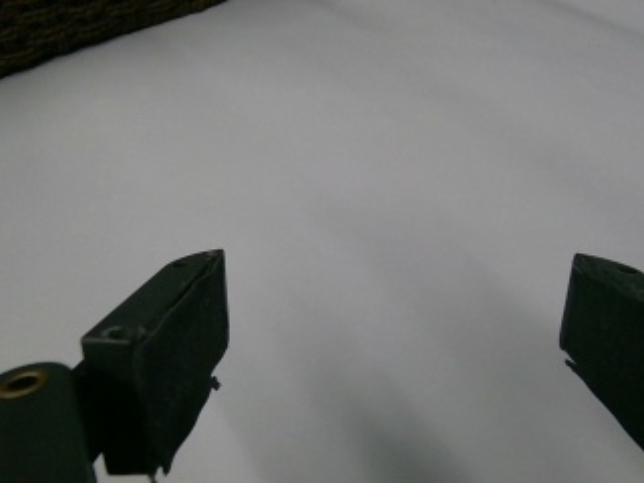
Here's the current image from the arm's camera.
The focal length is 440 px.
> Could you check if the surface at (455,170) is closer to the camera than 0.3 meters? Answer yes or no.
yes
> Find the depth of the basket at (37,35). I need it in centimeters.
That's 30.3 centimeters.
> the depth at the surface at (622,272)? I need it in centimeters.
Approximately 7.9 centimeters.
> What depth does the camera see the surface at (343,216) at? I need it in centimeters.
The camera is 20.9 centimeters from the surface at (343,216).
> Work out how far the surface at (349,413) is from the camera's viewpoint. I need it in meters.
The camera is 0.153 meters from the surface at (349,413).
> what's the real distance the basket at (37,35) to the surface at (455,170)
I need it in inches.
Straight line: 11.4 inches.
